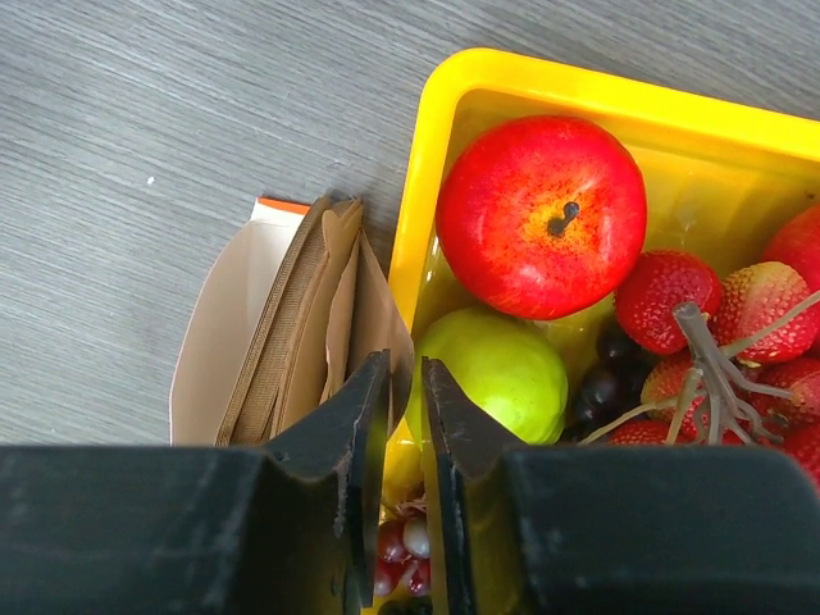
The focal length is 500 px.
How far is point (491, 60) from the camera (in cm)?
15.9
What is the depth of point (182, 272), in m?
0.25
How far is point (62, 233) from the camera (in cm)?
24.0
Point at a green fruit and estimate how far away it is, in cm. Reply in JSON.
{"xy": [493, 372], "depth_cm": 19.3}
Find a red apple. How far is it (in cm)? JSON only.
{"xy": [541, 212], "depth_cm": 16.9}
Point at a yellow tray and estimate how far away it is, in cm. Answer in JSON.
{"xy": [513, 83], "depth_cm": 16.1}
